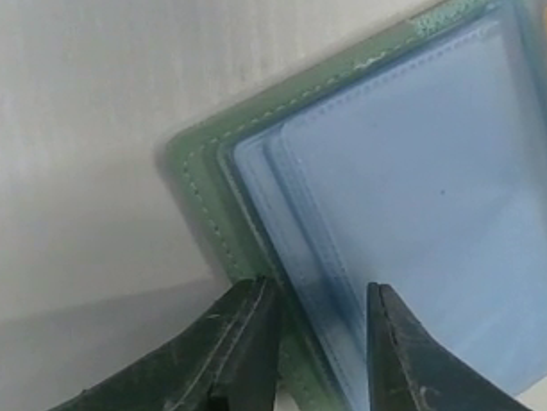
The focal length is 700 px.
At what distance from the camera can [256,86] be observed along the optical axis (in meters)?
0.143

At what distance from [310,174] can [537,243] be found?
6.5cm

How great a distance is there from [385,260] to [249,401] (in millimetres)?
61

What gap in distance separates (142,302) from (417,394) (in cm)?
7.9

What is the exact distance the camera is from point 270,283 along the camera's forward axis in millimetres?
140

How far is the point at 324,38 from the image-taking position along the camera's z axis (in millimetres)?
145

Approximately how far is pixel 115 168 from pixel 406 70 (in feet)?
0.208

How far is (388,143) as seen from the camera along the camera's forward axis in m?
0.151

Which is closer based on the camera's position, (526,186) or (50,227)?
(50,227)

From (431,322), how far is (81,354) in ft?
0.261

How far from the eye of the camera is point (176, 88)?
0.452 ft

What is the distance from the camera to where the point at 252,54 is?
141 millimetres

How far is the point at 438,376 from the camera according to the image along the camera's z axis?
89mm

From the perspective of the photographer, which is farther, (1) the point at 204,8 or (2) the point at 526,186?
(2) the point at 526,186

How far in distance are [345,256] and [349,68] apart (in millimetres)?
41

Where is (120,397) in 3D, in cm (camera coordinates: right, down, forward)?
(-1.8, 2.3, 8.5)

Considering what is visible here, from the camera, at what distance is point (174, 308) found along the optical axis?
5.93 inches

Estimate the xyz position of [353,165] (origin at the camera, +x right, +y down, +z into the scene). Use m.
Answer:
(0.017, -0.009, 0.150)

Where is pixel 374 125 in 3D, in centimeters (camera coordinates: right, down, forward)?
(2.2, -1.7, 14.9)

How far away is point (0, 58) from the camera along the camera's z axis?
0.127 m
